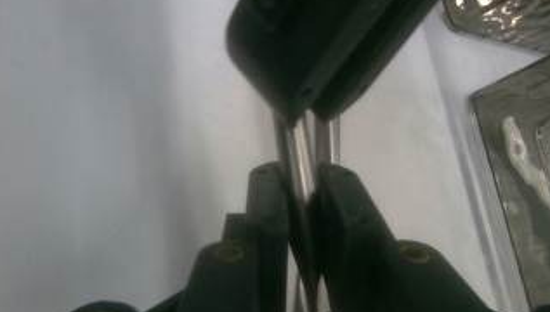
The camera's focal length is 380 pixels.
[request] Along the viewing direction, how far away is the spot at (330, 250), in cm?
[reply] Close to 8 centimetres.
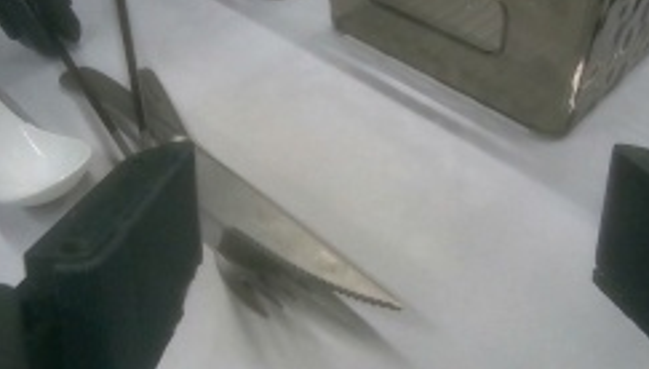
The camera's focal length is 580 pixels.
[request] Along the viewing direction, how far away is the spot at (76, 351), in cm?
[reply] Close to 7 centimetres.
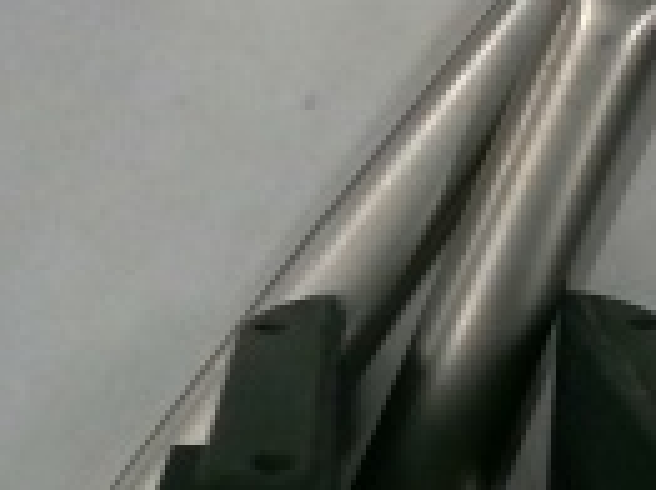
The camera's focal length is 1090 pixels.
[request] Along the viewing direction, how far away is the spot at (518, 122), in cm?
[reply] Close to 11 centimetres.
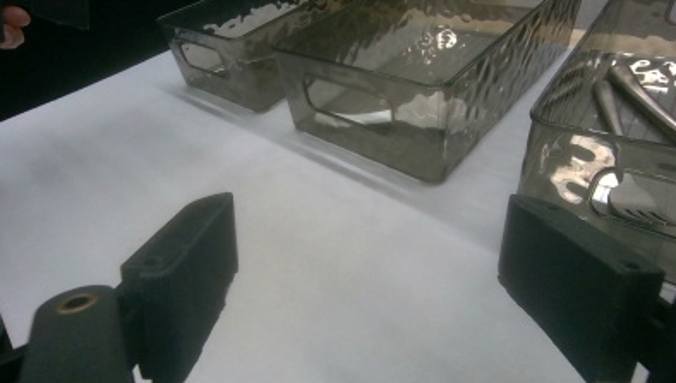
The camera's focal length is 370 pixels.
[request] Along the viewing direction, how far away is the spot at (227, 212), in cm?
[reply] Close to 9 centimetres.
